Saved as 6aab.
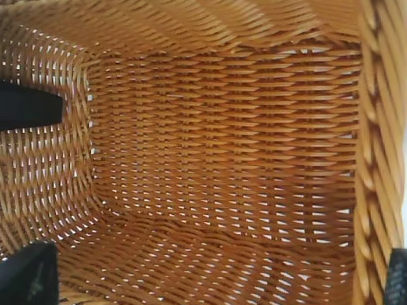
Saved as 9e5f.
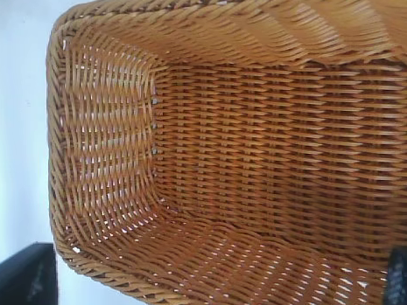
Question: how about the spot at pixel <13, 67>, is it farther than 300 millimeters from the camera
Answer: Yes

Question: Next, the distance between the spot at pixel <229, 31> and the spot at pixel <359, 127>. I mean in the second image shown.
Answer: That's roughly 97 millimeters.

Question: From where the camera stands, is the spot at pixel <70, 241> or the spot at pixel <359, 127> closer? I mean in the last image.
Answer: Closer: the spot at pixel <359, 127>

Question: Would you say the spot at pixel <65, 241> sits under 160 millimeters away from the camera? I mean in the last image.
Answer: No

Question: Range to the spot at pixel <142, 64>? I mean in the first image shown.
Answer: Roughly 364 millimeters from the viewpoint.

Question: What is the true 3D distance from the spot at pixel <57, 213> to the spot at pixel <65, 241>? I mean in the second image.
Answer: Looks like 21 millimeters.

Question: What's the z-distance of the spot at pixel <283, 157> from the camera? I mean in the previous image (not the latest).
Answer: Depth: 296 millimeters.

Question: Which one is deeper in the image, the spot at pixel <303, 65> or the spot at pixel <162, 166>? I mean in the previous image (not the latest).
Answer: The spot at pixel <162, 166>, it's more distant.

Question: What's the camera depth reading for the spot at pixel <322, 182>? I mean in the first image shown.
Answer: Depth: 280 millimeters.

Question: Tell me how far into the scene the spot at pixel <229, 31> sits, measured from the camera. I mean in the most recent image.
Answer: Estimated at 261 millimeters.

